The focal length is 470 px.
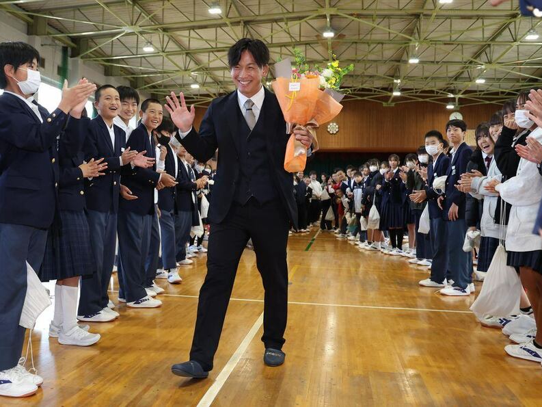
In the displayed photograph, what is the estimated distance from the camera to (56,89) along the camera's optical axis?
52.0 feet

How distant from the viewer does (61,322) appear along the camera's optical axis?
2.80 meters

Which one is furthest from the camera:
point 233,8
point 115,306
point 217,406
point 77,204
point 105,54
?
point 105,54

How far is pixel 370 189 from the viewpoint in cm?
913

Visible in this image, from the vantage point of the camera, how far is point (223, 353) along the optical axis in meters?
2.62

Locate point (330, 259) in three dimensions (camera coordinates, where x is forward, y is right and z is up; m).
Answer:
(7.24, 0.90, -0.85)

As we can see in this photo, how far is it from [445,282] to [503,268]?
234 centimetres

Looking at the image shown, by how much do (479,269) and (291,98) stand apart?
2.16 metres

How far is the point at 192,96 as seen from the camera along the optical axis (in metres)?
22.9

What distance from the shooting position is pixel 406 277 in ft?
18.8

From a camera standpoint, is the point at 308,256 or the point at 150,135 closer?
the point at 150,135

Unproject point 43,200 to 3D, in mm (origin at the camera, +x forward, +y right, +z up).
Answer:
(2090, -1009, 12)

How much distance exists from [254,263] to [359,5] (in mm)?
9870

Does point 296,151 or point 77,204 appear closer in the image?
point 296,151

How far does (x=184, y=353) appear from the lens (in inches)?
103

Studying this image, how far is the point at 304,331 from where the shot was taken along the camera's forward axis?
10.3 ft

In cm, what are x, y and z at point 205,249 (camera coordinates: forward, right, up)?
(815, -113, -79)

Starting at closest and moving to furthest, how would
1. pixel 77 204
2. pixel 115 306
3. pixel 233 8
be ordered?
1. pixel 77 204
2. pixel 115 306
3. pixel 233 8

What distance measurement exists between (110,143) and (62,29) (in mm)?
14683

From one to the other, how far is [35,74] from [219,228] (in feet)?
3.60

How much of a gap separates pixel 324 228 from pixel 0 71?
44.4 feet

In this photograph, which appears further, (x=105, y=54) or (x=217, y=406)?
(x=105, y=54)

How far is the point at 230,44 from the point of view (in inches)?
631
